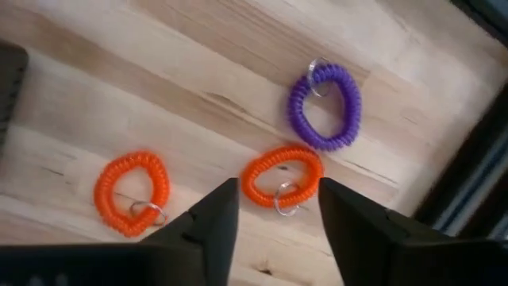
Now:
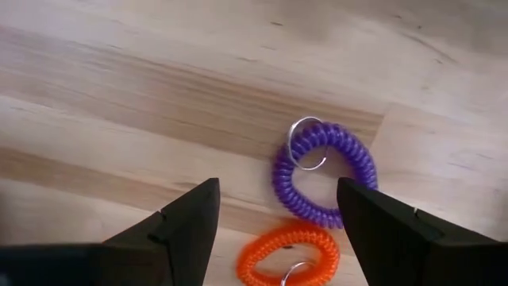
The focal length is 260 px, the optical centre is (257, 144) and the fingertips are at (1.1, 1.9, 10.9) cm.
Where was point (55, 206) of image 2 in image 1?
[90, 95]
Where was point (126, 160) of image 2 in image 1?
[171, 63]
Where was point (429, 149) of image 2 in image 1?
[393, 104]
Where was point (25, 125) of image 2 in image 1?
[86, 8]
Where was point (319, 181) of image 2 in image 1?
[319, 113]
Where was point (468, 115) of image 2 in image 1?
[420, 84]
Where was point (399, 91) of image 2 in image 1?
[382, 56]
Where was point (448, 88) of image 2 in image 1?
[412, 62]
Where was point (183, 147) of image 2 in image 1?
[223, 62]
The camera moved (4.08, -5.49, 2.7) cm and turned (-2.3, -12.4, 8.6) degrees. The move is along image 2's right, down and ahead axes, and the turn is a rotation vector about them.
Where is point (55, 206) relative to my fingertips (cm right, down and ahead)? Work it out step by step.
In image 1: (90, 95)
Lens distortion: small
Corrected for the turn = (90, 95) rotated by (2.3, 12.4, -8.6) degrees = (154, 109)
Shift in x = 154 - 55 = 99 px
Pixels from centre = 154 - 257 = -103 px
Depth = (focal length · move right - pixels from centre · move ahead) / shift = (260 · 4.08 - (-103) · 2.7) / 99 = (1060.8 - (-278.1)) / 99 = 1338.9 / 99 = 13.5 cm
Right of the camera = (x - centre x) · depth / focal length = (55 - 257) · 13.5 / 260 = -10.5 cm
Down from the camera = (y - centre y) · depth / focal length = (206 - 144) · 13.5 / 260 = 3.2 cm
From the fingertips = (right, down, depth) - fingertips = (-10.5, 3.2, 13.5) - (1.1, 1.9, 10.9) = (-11.6, 1.3, 2.6) cm
If I closed now, would that point be between the fingertips? no
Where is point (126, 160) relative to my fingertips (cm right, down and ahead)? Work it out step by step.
In image 1: (171, 63)
Lens distortion: small
Corrected for the turn = (171, 63) rotated by (2.3, 12.4, -8.6) degrees = (218, 65)
Shift in y = 65 - 160 = -95 px
Pixels from centre = 65 - 144 = -79 px
Depth = (focal length · move down - pixels from centre · move ahead) / shift = (260 · (-5.49) - (-79) · 2.7) / (-95) = (-1427.4 - (-213.3)) / (-95) = -1214.1 / (-95) = 12.8 cm
Right of the camera = (x - centre x) · depth / focal length = (126 - 257) · 12.8 / 260 = -6.4 cm
Down from the camera = (y - centre y) · depth / focal length = (160 - 144) · 12.8 / 260 = 0.8 cm
From the fingertips = (right, down, depth) - fingertips = (-6.4, 0.8, 12.8) - (1.1, 1.9, 10.9) = (-7.5, -1.1, 1.9) cm
If I closed now, would that point be between the fingertips? no
